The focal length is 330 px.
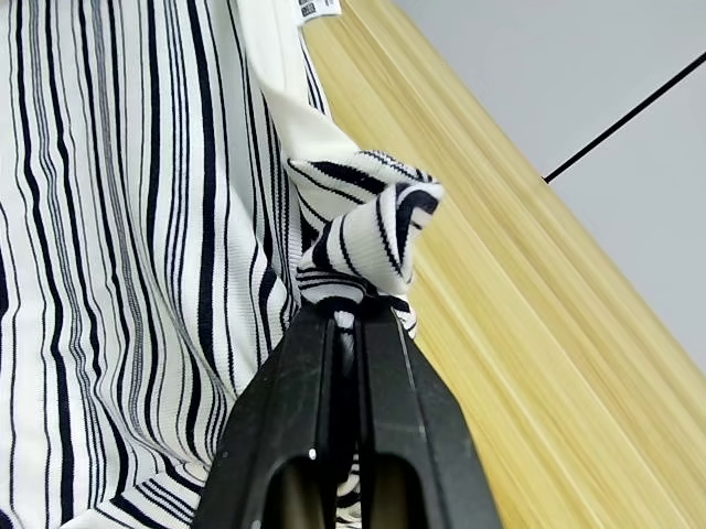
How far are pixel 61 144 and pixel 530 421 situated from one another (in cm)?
37.8

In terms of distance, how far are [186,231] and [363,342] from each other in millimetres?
78

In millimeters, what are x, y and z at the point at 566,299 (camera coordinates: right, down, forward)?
(303, 21, 471)

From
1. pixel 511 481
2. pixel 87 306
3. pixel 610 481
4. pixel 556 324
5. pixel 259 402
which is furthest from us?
pixel 556 324

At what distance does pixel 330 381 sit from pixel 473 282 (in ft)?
1.088

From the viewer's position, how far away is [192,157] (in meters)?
0.118

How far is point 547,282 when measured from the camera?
18.36 inches

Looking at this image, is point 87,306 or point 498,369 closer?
point 87,306

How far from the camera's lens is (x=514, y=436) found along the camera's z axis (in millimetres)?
271

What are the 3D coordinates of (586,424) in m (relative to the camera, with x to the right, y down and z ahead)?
(0.236, 0.141, 0.334)

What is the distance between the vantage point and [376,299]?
7.9 centimetres

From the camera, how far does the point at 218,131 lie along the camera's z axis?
0.117 metres

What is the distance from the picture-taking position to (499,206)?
0.521 meters

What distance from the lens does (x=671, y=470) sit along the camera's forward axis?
14.81 inches

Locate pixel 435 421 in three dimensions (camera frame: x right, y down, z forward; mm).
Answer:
(15, 24, 58)

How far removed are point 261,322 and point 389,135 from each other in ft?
1.356

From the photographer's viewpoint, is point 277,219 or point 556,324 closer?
point 277,219

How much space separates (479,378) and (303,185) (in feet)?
0.823

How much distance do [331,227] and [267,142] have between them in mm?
51

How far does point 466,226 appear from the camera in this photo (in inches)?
16.74

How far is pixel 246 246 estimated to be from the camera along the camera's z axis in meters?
0.108

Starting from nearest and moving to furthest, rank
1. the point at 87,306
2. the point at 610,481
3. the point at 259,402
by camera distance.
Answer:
1. the point at 259,402
2. the point at 87,306
3. the point at 610,481

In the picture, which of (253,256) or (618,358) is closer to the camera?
(253,256)
